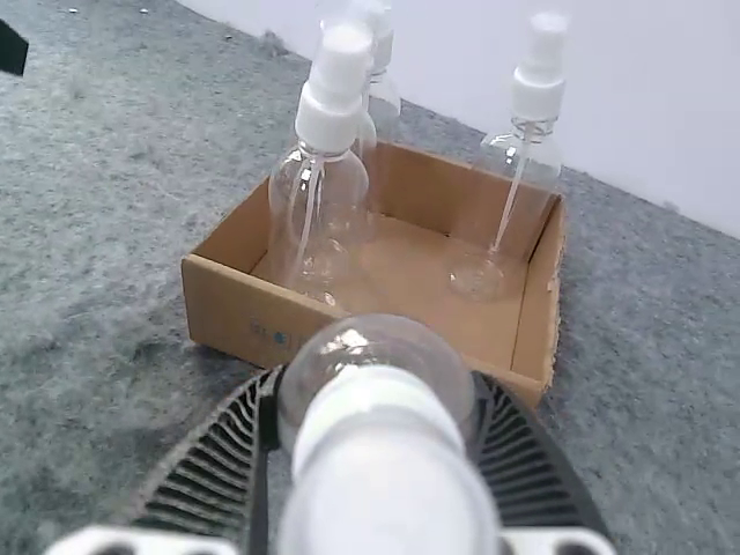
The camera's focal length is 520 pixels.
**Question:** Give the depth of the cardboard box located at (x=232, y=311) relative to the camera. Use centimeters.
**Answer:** About 22.7 centimeters from the camera.

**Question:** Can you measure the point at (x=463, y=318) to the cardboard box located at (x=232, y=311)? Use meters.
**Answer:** Looks like 0.130 meters.

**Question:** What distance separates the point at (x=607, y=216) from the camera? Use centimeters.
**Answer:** 40.7 centimeters from the camera.

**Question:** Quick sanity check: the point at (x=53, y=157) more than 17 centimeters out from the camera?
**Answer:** yes

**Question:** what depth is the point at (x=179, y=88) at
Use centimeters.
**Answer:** The depth is 45.1 centimeters.

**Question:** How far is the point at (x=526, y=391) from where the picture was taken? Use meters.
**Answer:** Estimated at 0.198 meters.

